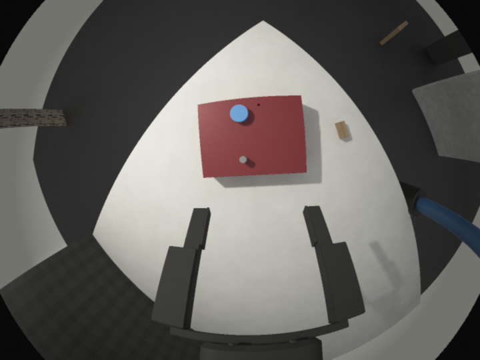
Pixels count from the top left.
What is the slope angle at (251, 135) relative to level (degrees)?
0
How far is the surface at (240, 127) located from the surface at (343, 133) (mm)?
212
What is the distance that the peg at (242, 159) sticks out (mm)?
16
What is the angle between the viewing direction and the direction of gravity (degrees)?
13
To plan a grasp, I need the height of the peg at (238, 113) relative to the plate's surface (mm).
12
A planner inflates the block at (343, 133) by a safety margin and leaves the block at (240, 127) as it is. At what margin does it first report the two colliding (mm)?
82
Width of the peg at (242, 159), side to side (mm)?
12
